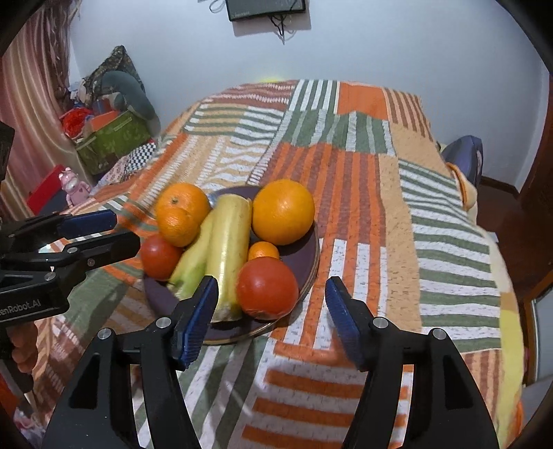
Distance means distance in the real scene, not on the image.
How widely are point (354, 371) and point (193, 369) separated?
128 mm

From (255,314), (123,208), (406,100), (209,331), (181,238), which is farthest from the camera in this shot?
(406,100)

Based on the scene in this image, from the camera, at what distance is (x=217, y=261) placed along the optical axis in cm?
16.4

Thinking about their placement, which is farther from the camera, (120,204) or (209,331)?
(120,204)

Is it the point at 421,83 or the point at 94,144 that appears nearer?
the point at 421,83

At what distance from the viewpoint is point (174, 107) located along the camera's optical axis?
47.48 inches

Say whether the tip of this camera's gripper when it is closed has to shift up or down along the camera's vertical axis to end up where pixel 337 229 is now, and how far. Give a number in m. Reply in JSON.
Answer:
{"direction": "up", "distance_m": 0.036}

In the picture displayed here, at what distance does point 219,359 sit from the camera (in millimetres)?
145

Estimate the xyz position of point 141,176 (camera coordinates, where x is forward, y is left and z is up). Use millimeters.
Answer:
(307, 216, 89)

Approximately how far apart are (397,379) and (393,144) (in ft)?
1.23

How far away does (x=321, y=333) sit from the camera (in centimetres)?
14.7

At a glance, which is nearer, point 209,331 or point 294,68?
point 209,331

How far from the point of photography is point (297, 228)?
0.18 meters

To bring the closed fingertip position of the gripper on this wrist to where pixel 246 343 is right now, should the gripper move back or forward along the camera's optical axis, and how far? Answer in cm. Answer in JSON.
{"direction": "forward", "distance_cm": 2.2}

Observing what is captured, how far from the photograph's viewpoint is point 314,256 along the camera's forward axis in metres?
0.18

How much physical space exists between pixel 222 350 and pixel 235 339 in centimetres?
1.8

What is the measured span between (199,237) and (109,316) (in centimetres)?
15.7

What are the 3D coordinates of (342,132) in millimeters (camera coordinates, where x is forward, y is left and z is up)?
(331, -127, 169)

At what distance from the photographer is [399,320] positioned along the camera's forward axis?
0.14 metres

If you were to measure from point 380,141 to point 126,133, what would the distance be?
1.52 meters

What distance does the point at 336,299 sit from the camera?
0.10 m

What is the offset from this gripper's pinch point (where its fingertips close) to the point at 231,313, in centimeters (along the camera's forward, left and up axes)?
(1.7, 2.9, -2.5)

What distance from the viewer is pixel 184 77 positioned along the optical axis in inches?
40.35

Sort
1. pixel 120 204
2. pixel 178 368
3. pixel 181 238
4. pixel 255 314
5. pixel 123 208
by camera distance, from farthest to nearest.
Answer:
pixel 120 204 → pixel 123 208 → pixel 181 238 → pixel 255 314 → pixel 178 368

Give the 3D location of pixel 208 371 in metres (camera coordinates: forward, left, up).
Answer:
(0.139, 0.049, -0.114)

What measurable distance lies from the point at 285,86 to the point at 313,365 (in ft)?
1.80

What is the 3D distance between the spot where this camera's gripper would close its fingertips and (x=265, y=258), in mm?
26
